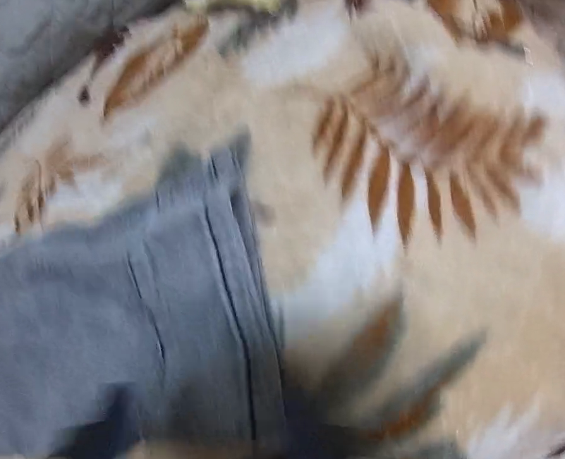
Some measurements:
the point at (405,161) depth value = 22.6 cm
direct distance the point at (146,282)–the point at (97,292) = 4.4 cm
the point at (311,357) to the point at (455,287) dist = 8.3 cm
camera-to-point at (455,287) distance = 18.4 cm
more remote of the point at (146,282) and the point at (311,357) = the point at (146,282)
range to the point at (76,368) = 22.3 cm
